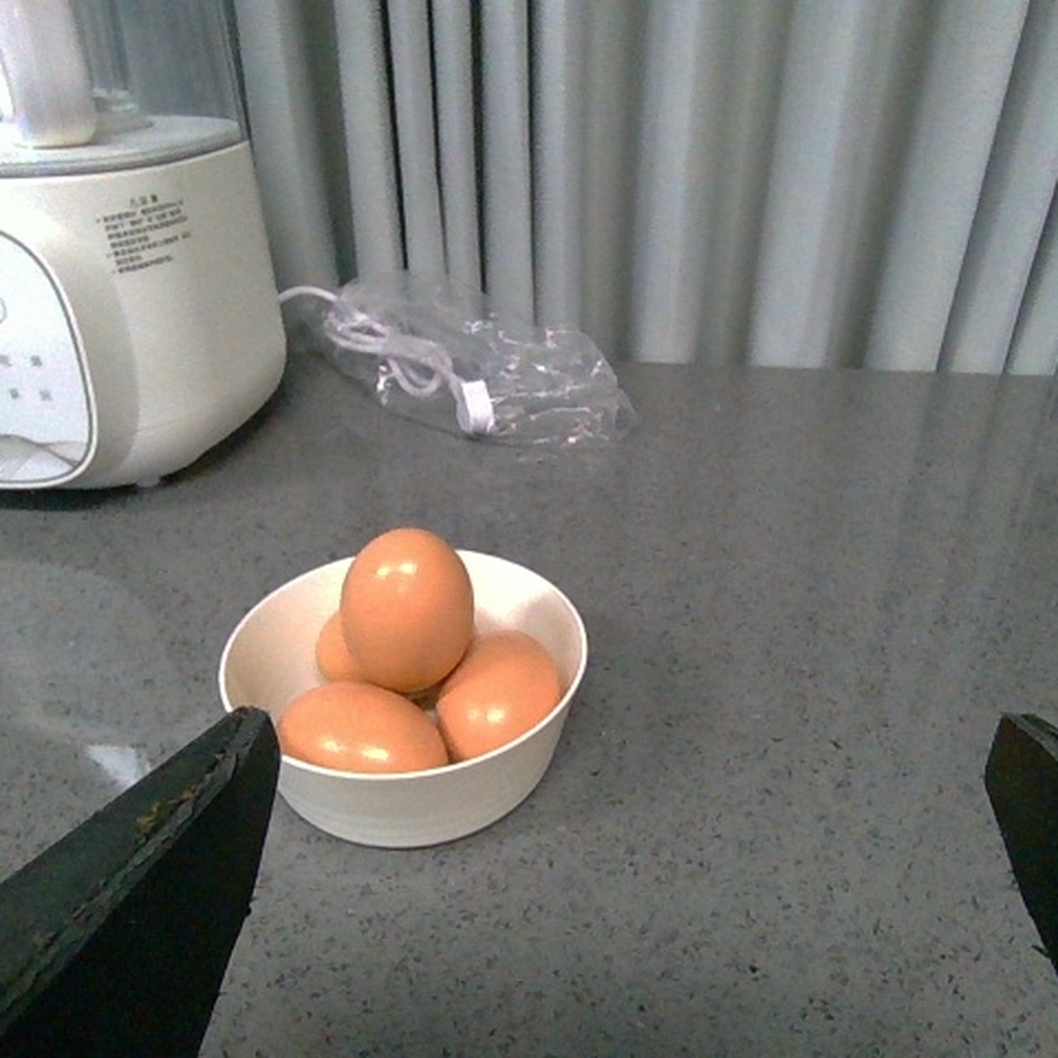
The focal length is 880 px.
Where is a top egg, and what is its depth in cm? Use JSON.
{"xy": [406, 607], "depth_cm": 26.9}
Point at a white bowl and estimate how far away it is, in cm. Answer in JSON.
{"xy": [479, 783], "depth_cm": 25.3}
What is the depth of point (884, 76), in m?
0.578
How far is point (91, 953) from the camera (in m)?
0.067
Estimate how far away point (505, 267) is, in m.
0.646
